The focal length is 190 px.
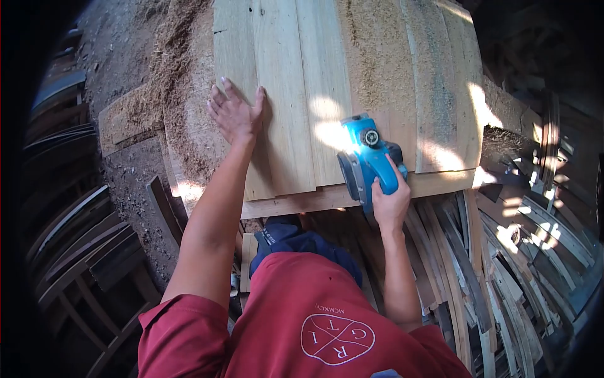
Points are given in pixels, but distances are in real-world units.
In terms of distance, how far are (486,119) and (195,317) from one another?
99.6 centimetres

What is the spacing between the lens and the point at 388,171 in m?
0.382

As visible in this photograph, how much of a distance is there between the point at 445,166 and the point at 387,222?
1.207 feet

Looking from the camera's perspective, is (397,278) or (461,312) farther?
(461,312)

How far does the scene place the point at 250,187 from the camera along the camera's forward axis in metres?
0.495

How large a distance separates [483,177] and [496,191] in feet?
0.813

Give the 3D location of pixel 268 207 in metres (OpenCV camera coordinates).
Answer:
(-0.141, 0.032, 0.558)

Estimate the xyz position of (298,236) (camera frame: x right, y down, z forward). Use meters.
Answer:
(-0.058, 0.126, 0.613)

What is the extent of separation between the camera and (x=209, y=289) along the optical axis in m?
0.174

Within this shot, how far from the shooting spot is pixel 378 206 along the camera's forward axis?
386mm

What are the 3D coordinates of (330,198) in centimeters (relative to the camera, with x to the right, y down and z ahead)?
(4.2, 0.4, 57.0)

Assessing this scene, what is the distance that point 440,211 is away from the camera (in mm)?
1491

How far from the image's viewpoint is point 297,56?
37.9cm

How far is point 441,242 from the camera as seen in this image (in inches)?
48.59

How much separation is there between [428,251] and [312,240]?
1024 mm

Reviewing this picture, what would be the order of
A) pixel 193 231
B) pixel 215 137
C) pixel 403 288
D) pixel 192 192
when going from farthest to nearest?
pixel 192 192, pixel 215 137, pixel 403 288, pixel 193 231

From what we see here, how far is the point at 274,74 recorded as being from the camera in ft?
1.286

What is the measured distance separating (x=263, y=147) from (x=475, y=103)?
732 mm

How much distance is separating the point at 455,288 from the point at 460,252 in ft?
1.017

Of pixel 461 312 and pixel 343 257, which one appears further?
pixel 461 312

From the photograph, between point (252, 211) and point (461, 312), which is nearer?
point (252, 211)

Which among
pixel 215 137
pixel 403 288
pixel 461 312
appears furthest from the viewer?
pixel 461 312

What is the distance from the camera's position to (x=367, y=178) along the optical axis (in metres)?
0.440
